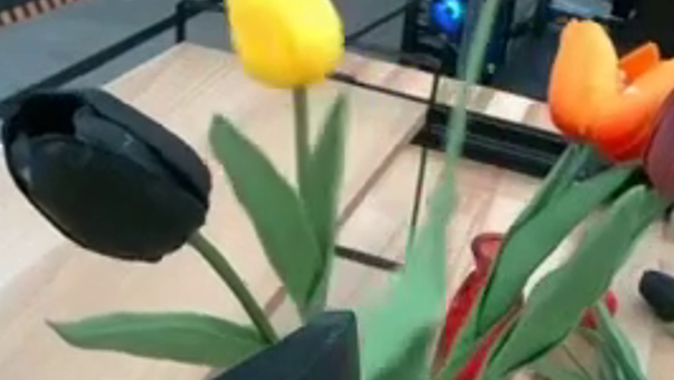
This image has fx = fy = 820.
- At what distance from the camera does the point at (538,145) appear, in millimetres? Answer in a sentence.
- The distance from the camera to the point at (538,145) is 849 millimetres.
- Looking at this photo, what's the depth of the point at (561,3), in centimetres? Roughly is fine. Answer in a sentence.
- Looking through the camera, the point at (561,3) is about 299 centimetres away.
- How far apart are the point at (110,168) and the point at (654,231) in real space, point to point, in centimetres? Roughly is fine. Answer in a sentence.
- From the point at (110,168) to the point at (654,231) it is 66 centimetres.
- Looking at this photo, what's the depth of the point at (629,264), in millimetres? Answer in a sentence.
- The point at (629,264) is at a depth of 688 millimetres.
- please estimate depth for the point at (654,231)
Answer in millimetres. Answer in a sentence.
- In camera coordinates, the point at (654,231) has a depth of 740 millimetres.
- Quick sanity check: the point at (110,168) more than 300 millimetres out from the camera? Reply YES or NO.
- NO.
